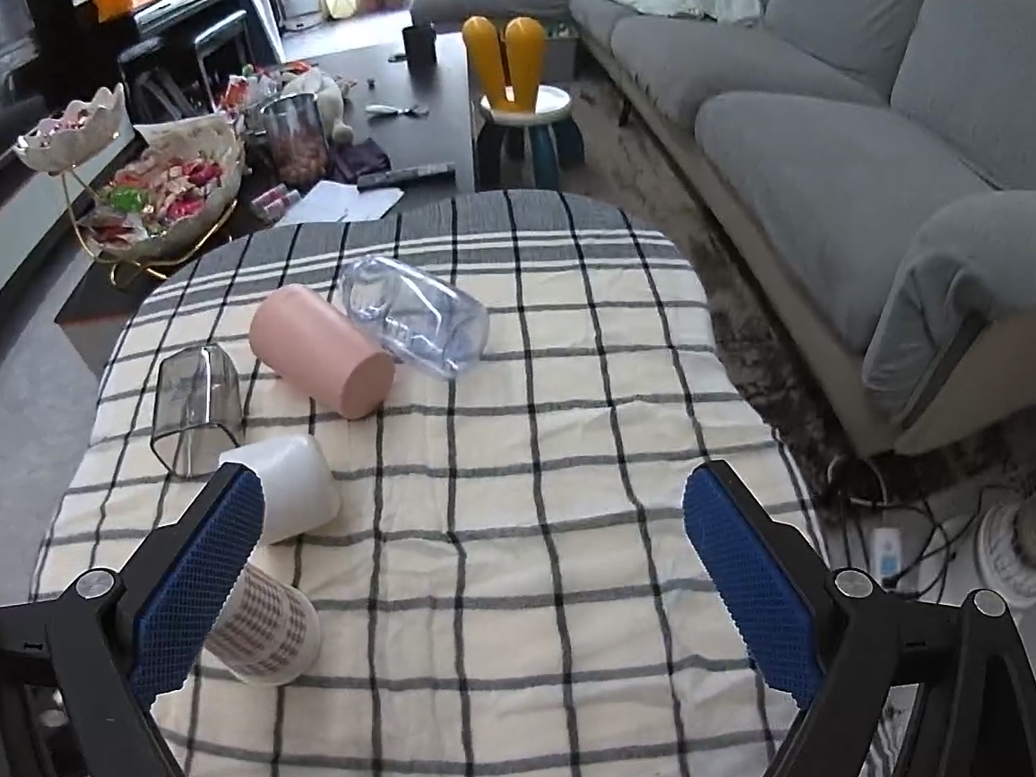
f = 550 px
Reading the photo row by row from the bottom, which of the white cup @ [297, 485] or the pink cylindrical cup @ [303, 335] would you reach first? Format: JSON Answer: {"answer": "the white cup"}
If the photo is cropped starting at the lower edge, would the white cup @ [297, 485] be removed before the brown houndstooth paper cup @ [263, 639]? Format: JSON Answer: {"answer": "no"}
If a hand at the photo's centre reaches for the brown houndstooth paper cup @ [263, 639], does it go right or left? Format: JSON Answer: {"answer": "left"}
